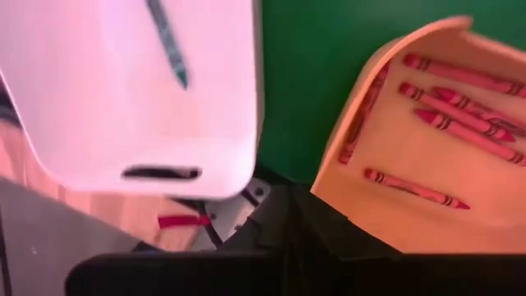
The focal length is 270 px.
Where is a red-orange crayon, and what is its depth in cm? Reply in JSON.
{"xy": [439, 120], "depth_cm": 19.4}
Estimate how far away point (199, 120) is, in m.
0.240
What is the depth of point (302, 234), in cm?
8.4
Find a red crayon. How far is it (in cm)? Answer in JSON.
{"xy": [375, 176], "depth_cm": 22.7}
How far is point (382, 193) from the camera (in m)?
0.229
